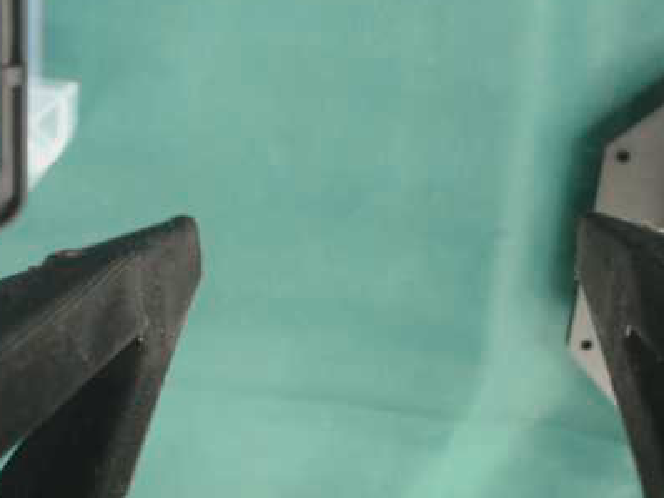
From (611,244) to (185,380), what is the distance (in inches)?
13.37

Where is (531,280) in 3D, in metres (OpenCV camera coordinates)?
(0.081, 0.013, 0.436)

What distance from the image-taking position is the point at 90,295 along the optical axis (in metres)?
0.12

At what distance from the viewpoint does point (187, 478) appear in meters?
0.48

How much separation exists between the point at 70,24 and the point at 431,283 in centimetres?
17.3

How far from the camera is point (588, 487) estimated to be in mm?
472

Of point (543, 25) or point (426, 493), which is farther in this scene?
point (426, 493)

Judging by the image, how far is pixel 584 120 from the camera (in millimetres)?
409

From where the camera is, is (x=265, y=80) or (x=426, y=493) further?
(x=426, y=493)

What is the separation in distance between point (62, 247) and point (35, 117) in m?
0.08

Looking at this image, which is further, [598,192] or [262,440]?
[262,440]

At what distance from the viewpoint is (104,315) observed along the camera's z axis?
0.13 m

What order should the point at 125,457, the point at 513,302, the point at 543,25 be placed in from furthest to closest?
the point at 513,302
the point at 543,25
the point at 125,457

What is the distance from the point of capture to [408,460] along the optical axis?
47.3 cm

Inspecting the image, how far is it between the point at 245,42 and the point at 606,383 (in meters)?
0.19

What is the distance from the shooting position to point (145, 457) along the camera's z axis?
0.48 meters

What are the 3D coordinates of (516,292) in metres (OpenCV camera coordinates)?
(0.075, 0.018, 0.439)

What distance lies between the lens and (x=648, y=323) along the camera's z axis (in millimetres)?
131

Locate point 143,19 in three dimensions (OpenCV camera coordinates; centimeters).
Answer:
(-7.0, -8.6, 40.4)

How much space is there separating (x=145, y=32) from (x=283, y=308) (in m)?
0.12

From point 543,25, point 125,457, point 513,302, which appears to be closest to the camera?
point 125,457

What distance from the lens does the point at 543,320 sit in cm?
44.3

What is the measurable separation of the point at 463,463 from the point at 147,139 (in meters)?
0.19
